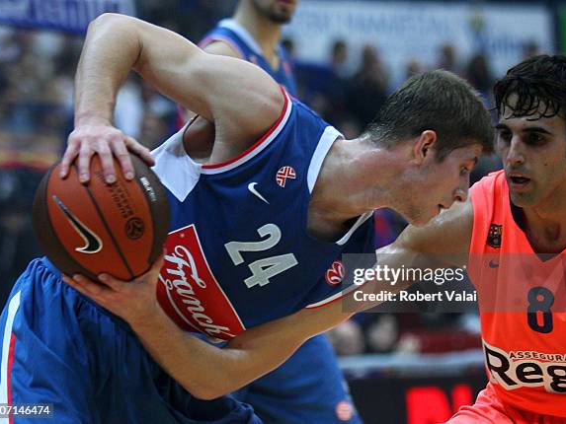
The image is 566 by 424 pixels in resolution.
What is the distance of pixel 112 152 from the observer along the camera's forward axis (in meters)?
5.57

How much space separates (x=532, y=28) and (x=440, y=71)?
18.1 metres

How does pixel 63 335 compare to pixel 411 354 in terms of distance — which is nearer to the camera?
pixel 63 335

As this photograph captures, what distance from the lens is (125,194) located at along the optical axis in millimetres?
5579

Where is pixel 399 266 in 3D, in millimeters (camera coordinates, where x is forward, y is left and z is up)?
(7847, -488, -229)

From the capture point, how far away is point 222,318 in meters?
6.97

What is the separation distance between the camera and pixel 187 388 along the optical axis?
6774 mm

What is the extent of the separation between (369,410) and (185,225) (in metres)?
5.76

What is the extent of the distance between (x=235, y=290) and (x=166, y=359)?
1.38ft

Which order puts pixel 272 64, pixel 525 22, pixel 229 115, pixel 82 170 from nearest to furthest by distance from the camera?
pixel 82 170 < pixel 229 115 < pixel 272 64 < pixel 525 22

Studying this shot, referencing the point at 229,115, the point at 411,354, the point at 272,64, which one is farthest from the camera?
the point at 411,354

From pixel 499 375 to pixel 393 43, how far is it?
15.6 meters

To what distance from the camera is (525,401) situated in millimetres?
7166

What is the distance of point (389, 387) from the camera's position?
12.3 metres

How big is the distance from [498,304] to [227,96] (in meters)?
1.43

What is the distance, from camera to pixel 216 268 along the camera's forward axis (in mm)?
6719

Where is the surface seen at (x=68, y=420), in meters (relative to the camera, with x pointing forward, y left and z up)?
(6.33, 0.72, -0.70)

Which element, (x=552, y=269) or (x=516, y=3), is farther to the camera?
(x=516, y=3)

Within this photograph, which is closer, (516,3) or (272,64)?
(272,64)

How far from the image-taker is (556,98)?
6.91 m

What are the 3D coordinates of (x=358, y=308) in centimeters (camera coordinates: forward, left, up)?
(758, -30, -39)

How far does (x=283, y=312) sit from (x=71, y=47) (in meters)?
10.4

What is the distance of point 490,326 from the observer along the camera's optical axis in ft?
23.6
